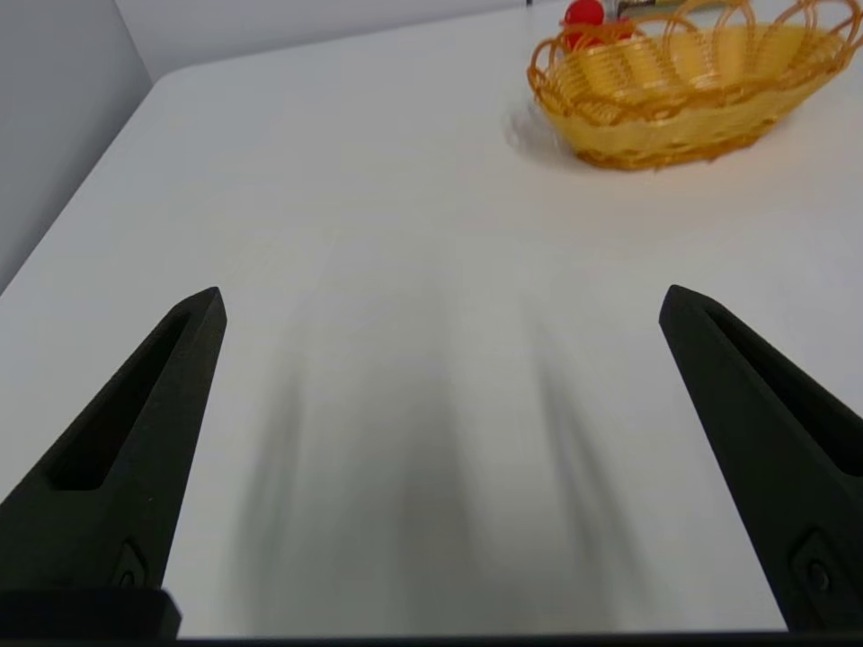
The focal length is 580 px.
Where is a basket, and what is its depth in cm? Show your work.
Pixel: (660, 100)
Endpoints: (545, 113), (860, 45)
Apparent size = sqrt((860 - 545)**2 + (113 - 45)**2) = 322 px
True size ~ 16.4 cm
Depth = focal length * true size / apparent size = 580 * 16.4 / 322 = 29.5 cm
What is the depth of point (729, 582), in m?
0.167
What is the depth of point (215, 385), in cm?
26.0
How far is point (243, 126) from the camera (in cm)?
46.3
